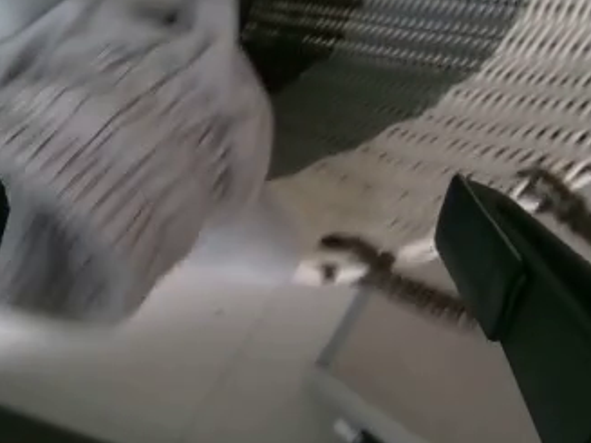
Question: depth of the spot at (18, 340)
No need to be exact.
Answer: About 64 centimeters

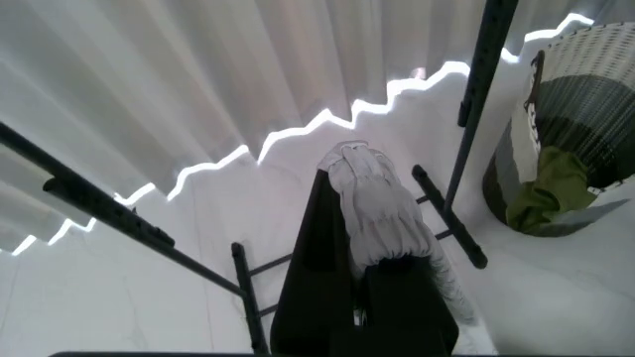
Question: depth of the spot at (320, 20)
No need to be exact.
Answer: About 104 centimeters

